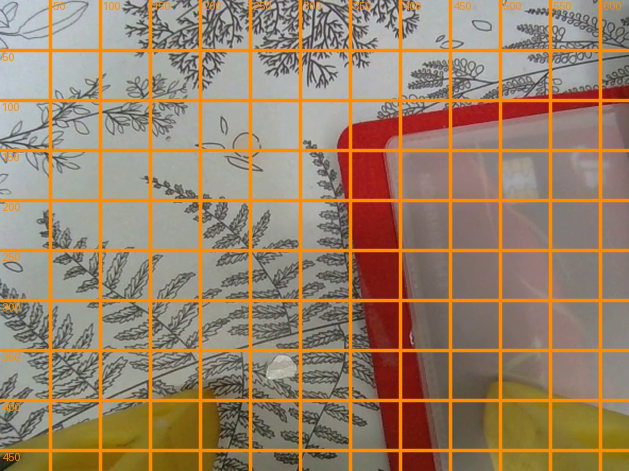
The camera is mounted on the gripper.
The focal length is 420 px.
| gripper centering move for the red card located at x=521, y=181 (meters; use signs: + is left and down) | [-0.04, -0.04] |
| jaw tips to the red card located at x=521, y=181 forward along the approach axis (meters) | 0.03 |
